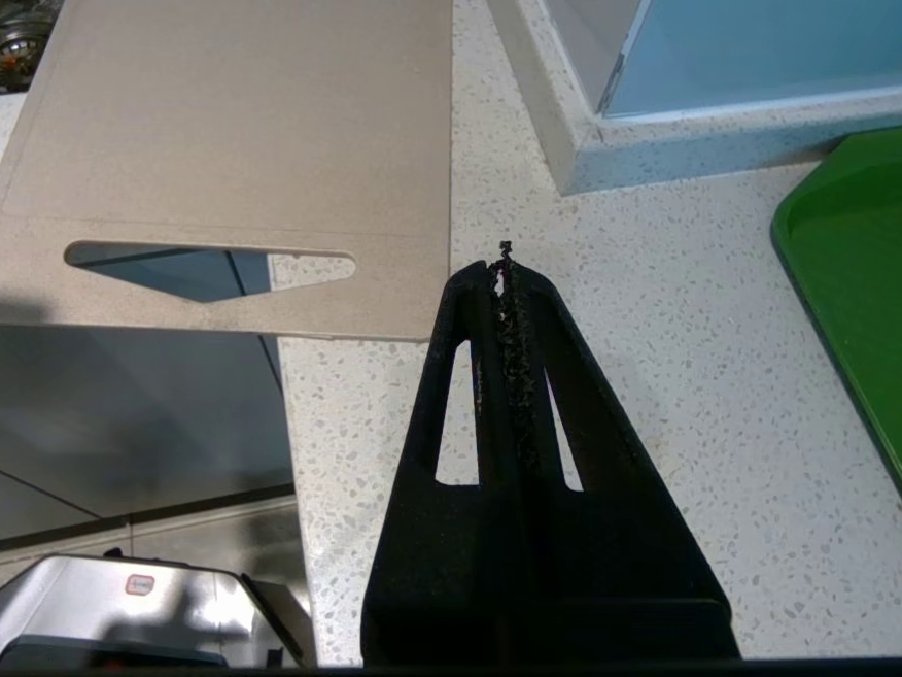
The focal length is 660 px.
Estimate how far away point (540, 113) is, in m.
0.413
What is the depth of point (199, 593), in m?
0.789
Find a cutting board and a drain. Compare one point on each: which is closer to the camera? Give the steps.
Cutting board: pixel (233, 127), depth ≈ 40.0 cm
Drain: pixel (0, 60), depth ≈ 68.1 cm
Depths: 40.0 < 68.1
Answer: cutting board
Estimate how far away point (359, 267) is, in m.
0.368
